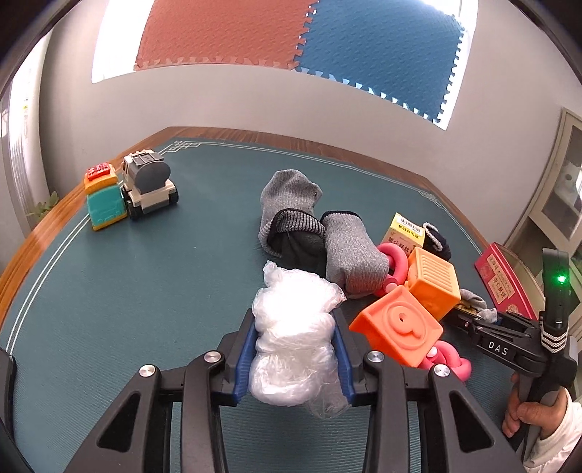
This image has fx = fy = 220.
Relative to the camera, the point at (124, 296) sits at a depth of 15.2 cm.
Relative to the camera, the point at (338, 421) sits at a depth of 12.2 cm.
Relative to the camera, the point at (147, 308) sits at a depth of 15.2 cm.
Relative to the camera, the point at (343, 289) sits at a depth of 19.2 cm.
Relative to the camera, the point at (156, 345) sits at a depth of 13.3 cm.
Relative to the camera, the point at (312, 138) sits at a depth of 66.7 cm.
